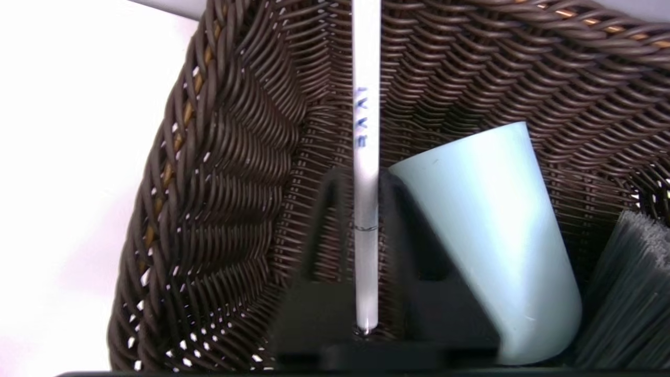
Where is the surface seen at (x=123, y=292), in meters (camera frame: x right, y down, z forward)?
(-0.073, 0.035, 0.116)

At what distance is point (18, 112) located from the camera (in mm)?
225

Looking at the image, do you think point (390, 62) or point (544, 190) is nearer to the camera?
point (544, 190)

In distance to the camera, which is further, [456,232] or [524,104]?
[524,104]

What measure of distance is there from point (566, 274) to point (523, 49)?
0.103m

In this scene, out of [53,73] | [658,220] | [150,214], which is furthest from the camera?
[53,73]

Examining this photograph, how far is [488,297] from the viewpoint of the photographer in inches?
5.98

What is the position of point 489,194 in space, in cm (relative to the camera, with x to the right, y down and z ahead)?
(6.7, 0.2, 14.6)

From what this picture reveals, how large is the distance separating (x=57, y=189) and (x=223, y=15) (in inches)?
7.12

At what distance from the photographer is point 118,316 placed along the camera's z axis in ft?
0.379

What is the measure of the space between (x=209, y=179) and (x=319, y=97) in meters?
0.104

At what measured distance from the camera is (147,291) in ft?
0.389

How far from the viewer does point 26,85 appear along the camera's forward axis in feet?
0.747

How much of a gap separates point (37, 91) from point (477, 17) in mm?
277

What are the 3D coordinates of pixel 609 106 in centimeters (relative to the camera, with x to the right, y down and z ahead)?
(13.8, -4.2, 16.8)

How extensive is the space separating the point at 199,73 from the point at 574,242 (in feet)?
0.785

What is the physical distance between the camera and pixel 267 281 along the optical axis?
0.658 feet

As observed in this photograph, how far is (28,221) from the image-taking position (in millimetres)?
216

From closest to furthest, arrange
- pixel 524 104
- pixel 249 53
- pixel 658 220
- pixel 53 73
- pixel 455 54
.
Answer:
pixel 249 53, pixel 455 54, pixel 524 104, pixel 658 220, pixel 53 73

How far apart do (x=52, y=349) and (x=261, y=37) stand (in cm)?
22.6

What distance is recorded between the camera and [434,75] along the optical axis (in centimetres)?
18.1

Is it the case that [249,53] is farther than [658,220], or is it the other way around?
[658,220]

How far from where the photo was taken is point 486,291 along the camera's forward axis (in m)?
0.152
